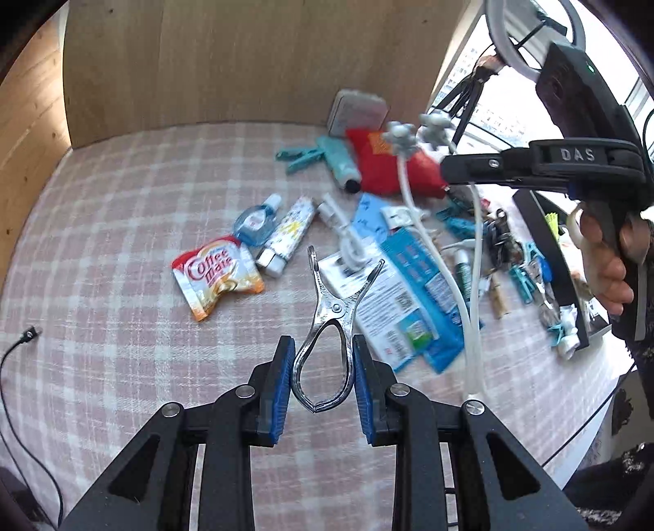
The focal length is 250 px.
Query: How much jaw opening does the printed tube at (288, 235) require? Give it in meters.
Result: about 0.022 meters
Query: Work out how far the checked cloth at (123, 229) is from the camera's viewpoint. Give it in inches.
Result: about 6.7 inches
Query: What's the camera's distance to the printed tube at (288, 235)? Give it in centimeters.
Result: about 19.4 centimeters
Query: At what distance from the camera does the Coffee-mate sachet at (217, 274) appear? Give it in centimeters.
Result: about 16.7 centimeters
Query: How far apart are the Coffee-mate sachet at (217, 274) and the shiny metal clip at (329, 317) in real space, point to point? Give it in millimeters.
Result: about 85 millimeters
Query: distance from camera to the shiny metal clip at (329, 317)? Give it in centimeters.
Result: about 15.0 centimeters
